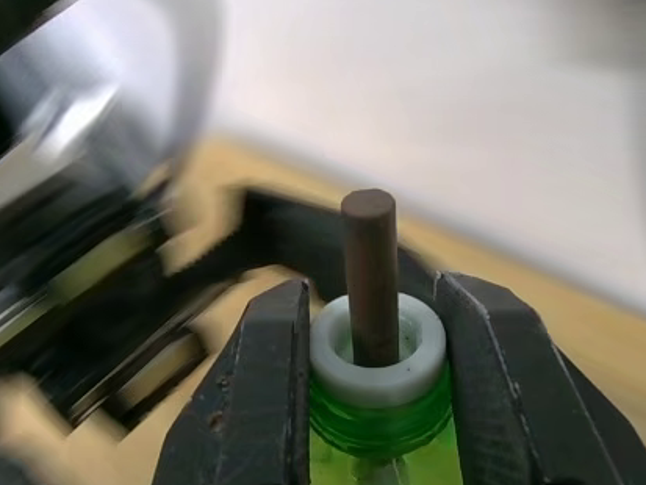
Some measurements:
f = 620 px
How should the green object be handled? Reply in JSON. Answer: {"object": "green object", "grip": "gentle but firm, on the sides", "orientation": "keep upright", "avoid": "squeezing hard or knocking the top"}
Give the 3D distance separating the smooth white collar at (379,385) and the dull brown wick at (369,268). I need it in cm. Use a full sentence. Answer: The real-world distance between the smooth white collar at (379,385) and the dull brown wick at (369,268) is approximately 1.6 centimeters.
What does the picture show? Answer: Two dark gripper fingers hold a translucent green object with a white ring and a brown rod on top, against a blurred background of black equipment, a yellowish surface and a white area.
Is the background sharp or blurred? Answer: Blurred
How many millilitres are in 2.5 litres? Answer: 2,500 millilitres
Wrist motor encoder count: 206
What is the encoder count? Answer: 206
